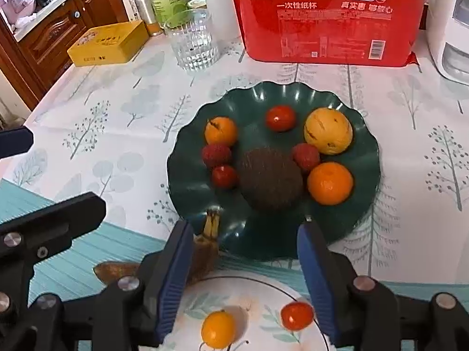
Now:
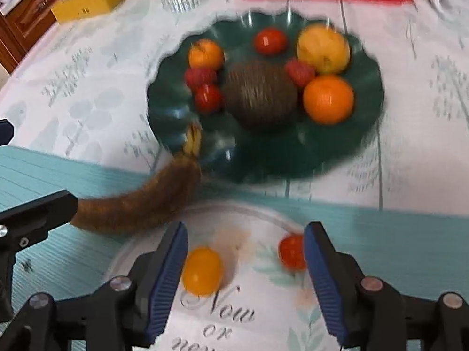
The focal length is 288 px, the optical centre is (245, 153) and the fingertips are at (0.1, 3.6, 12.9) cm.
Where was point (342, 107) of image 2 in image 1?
[342, 191]
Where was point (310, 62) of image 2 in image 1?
[315, 144]
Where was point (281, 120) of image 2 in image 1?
[287, 205]
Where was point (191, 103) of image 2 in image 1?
[208, 179]
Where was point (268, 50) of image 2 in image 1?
[278, 126]
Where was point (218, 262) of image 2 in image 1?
[232, 321]
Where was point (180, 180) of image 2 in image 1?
[201, 259]
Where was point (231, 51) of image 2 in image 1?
[244, 128]
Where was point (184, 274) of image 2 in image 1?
[203, 329]
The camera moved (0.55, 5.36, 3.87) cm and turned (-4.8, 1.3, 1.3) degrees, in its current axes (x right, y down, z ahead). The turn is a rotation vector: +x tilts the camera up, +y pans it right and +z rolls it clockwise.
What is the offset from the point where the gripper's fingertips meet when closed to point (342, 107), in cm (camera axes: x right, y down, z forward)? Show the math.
In image 1: (342, 191)
Lens distortion: too large to triangulate
Depth ≈ 23.6 cm
Right of the camera ≈ 8.4 cm
Down from the camera ≈ -4.0 cm
From the fingertips = (right, down, depth) - fingertips = (8.4, -4.0, 23.6) - (0.1, 3.6, 12.9) = (8.3, -7.6, 10.7) cm
If I closed now, would that point be between the fingertips? no
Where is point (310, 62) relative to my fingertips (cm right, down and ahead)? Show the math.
In image 1: (315, 144)
Lens distortion: too large to triangulate
Depth ≈ 27.0 cm
Right of the camera ≈ 6.5 cm
Down from the camera ≈ -9.1 cm
From the fingertips = (right, down, depth) - fingertips = (6.5, -9.1, 27.0) - (0.1, 3.6, 12.9) = (6.4, -12.7, 14.1) cm
If I closed now, would that point be between the fingertips? no
